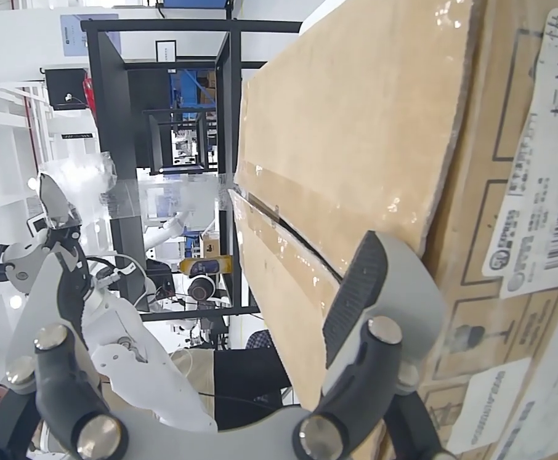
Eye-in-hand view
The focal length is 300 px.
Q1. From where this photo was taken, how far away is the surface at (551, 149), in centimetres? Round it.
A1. 9

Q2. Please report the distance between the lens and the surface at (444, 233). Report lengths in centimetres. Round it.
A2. 10

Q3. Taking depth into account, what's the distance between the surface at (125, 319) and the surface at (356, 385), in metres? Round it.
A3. 0.40

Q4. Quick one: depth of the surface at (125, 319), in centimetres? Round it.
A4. 39

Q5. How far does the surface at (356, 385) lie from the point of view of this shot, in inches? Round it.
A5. 3

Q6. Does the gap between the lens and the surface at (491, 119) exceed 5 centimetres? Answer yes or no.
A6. Yes.

